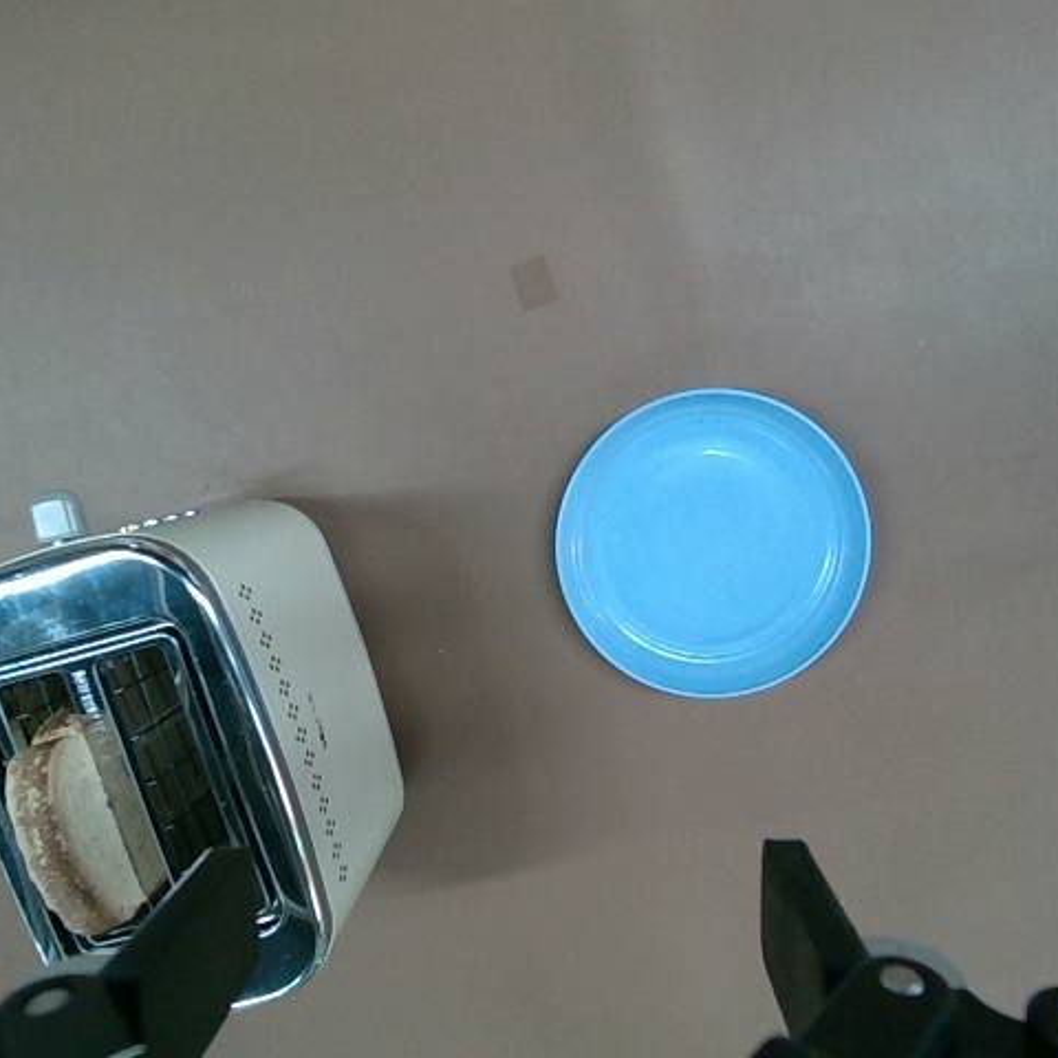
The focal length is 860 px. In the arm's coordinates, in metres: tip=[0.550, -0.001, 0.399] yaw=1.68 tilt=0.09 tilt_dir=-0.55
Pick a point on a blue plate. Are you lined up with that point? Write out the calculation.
Blue plate: at (717, 519)
Where the gripper would land: (587, 535)
Offset right in the picture ≈ 0.084 m
Offset up in the picture ≈ 0.009 m
Picture right, in the arm's axes = (cos(yaw), sin(yaw)) = (cos(1.68), sin(1.68)) = (-0.109, 0.994)
Picture up, in the arm's axes = (-sin(yaw), cos(yaw)) = (-0.994, -0.109)
Move = offset right × picture right + offset up × picture up = 0.084 × (-0.109, 0.994) + 0.009 × (-0.994, -0.109) = (-0.018, 0.083) m
Target = tip + move = (0.550, -0.001) + (-0.018, 0.083) = (0.532, 0.082) m
Distance to move = √((-0.018)² + 0.083²) = 0.085 m
Lined up (within 0.02 m)? 0.085 ≥ 0.02, so no
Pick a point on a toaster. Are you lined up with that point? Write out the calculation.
Toaster: at (192, 629)
Where the gripper would land: (587, 535)
Offset right in the picture ≈ -0.180 m
Offset up in the picture ≈ -0.015 m
Picture right, in the arm's axes = (cos(yaw), sin(yaw)) = (cos(1.68), sin(1.68)) = (-0.109, 0.994)
Picture up, in the arm's axes = (-sin(yaw), cos(yaw)) = (-0.994, -0.109)
Move = offset right × picture right + offset up × picture up = -0.180 × (-0.109, 0.994) + (-0.015) × (-0.994, -0.109) = (0.035, -0.177) m
Target = tip + move = (0.550, -0.001) + (0.035, -0.177) = (0.585, -0.178) m
Distance to move = √(0.035² + (-0.177)²) = 0.180 m
Lined up (within 0.02 m)? 0.180 ≥ 0.02, so no
